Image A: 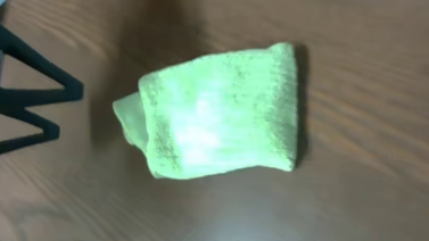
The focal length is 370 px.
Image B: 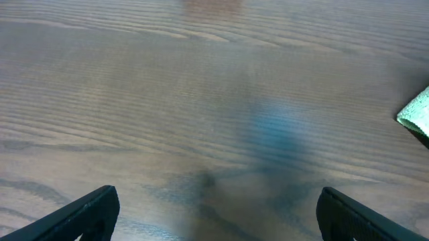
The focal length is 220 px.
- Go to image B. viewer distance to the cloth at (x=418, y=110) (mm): 230
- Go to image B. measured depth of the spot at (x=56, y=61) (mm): 301
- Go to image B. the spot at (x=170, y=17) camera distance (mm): 344
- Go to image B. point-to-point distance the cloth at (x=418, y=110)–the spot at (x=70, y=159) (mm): 375
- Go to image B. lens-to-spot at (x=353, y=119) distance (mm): 247
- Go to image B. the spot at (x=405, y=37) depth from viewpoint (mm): 313
